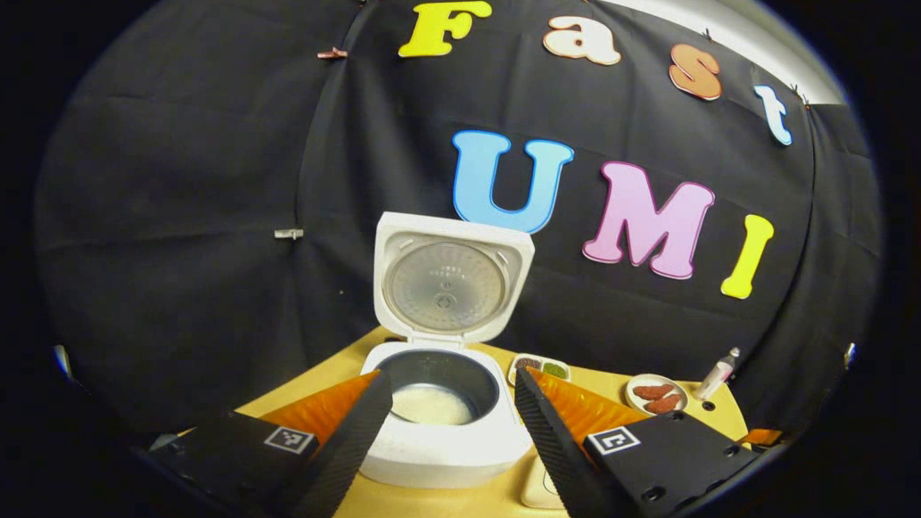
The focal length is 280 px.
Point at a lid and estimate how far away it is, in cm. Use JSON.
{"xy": [450, 264], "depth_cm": 43.7}
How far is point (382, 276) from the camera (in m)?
0.445
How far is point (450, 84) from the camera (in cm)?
72.6
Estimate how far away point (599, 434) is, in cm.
6.8
